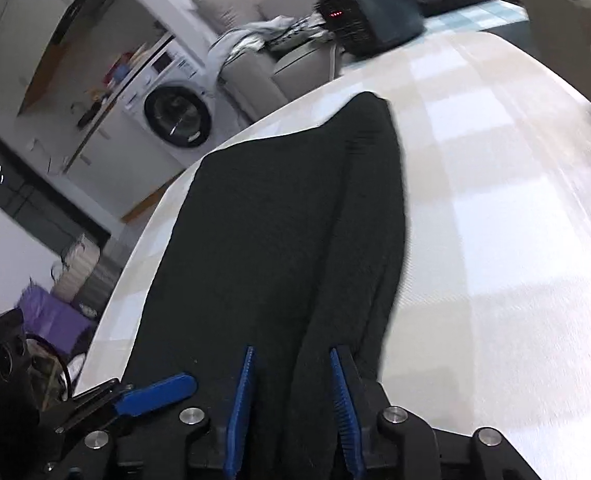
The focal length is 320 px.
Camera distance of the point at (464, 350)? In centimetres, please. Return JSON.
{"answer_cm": 13.6}
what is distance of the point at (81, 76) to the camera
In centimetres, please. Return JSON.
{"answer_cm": 196.7}
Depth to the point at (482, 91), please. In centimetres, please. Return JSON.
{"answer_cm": 26.0}
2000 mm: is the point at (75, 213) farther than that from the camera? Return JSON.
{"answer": true}
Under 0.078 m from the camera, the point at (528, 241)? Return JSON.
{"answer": false}
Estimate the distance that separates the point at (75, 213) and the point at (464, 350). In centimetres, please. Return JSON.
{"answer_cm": 312.6}
